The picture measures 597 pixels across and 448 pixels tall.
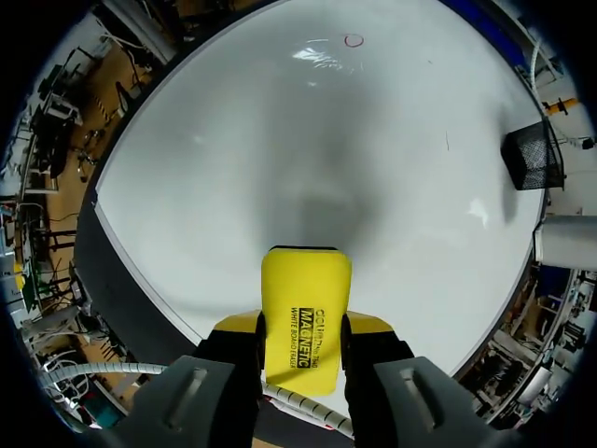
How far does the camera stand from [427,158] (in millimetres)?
156

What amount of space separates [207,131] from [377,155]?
0.522 feet

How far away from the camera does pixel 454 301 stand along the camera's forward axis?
0.542 ft

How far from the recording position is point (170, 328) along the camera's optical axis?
16.8 centimetres

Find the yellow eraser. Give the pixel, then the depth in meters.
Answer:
(305, 299), 0.096 meters

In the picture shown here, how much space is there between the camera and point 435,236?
161mm

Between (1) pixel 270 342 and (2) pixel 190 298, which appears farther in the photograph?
(2) pixel 190 298

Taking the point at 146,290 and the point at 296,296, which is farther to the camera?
the point at 146,290

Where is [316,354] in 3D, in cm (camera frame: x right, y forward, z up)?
(0.7, 9.5, -7.1)

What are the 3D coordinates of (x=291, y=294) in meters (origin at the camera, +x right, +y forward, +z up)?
(-0.006, 0.096, -0.033)

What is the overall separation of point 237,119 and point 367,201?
0.139 meters

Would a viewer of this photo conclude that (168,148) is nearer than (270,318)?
No

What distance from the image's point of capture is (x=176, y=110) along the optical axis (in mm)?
153

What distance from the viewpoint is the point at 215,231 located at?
0.161 metres

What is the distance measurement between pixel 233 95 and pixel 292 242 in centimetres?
15.4

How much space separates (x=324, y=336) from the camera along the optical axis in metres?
0.095

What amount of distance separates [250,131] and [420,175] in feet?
0.529

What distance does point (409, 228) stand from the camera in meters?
0.160
